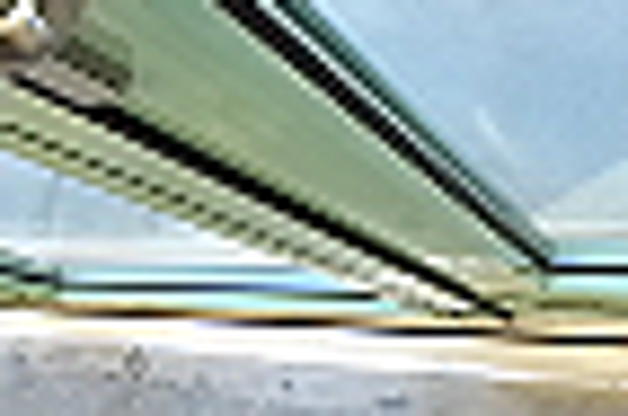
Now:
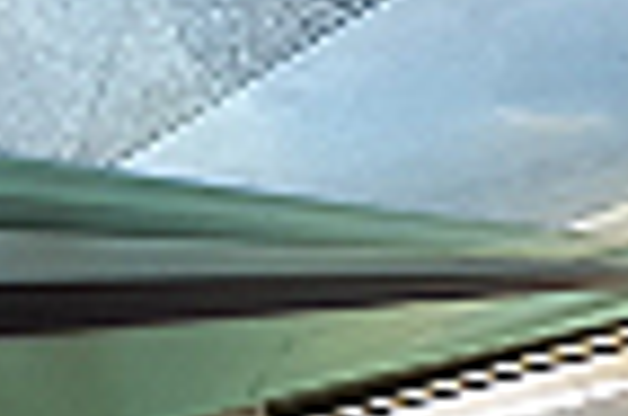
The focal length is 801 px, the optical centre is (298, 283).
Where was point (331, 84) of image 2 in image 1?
[348, 21]
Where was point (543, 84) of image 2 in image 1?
[511, 82]
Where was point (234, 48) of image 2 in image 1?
out of view
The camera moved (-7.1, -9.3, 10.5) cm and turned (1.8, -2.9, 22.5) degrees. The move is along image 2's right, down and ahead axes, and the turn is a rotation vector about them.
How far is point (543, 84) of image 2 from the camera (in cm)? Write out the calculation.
In image 1: (511, 82)
Lens distortion: small
Corrected for the turn = (511, 82) rotated by (-1.8, 2.9, -22.5) degrees = (463, 32)
Disparity in x = 463 - 543 = -80 px
Pixels from centre = 463 - 298 = 165 px
Depth = (focal length * move right - pixels from centre * move ahead) / disparity = (801 * (-7.1) - 165 * 10.5) / (-80) = (-5687.1 - 1732.5) / (-80) = -7419.6 / (-80) = 92.7 cm
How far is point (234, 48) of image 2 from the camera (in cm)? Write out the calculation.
In image 1: out of view, so can't triangulate
Depth by eye ≈ 110.9 cm
